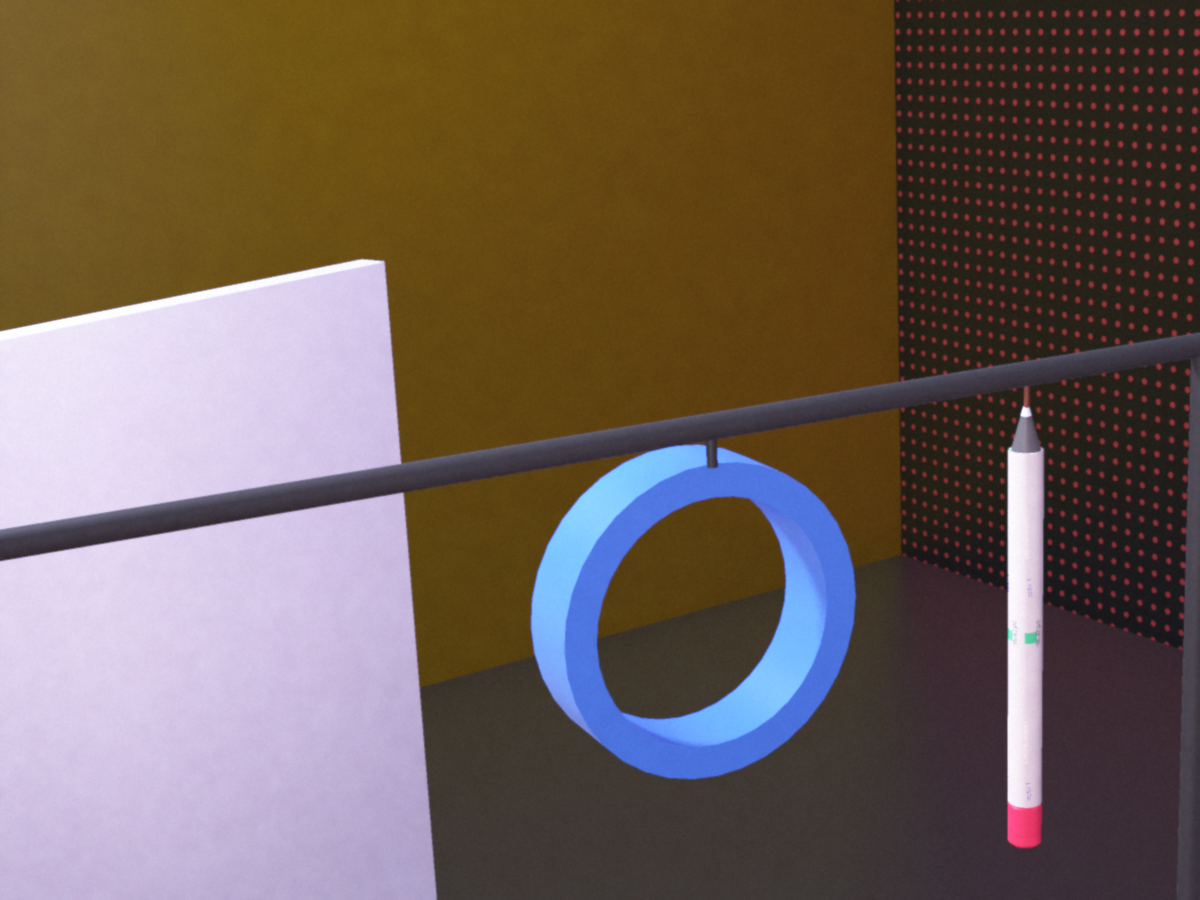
Estimate how far pixel (611,610) lies from the pen at (1025,634) in the physical scene. [m] Round it. Answer in a sentence.
The distance is about 3.6 meters.
Is the distance from the camera to pixel (1088,205) greater than the distance to the pen at (1025,634)?
Yes
What distance is there between pixel (1156,714) and pixel (1088,205) (m)? Round it. Answer in a sentence.
They're about 1.1 meters apart.
